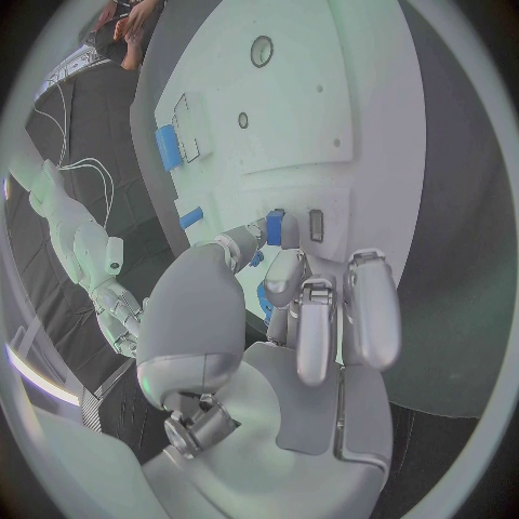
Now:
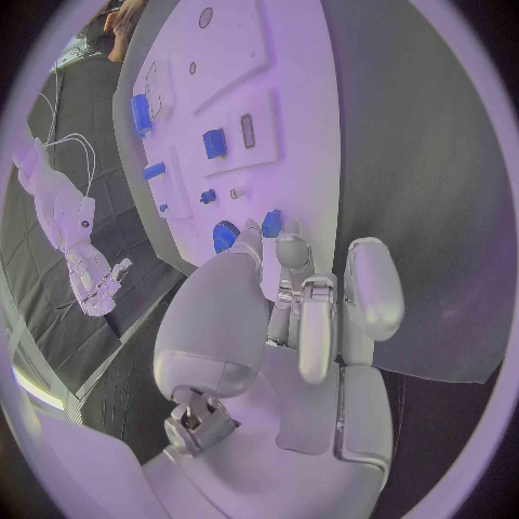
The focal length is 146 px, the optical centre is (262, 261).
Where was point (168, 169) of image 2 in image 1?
[206, 216]
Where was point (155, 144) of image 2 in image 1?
[186, 181]
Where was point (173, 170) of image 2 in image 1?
[212, 218]
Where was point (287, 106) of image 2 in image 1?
[362, 214]
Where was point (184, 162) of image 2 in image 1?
[226, 215]
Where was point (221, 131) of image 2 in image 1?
[282, 213]
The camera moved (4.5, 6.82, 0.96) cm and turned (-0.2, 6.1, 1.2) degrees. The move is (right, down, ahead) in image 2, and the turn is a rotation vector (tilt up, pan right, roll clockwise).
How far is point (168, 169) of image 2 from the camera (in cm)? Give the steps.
In image 1: (206, 216)
Lens distortion: too large to triangulate
Estimated depth ≈ 19.6 cm
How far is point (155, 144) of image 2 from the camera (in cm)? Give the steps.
In image 1: (186, 181)
Lens distortion: too large to triangulate
Estimated depth ≈ 20.7 cm
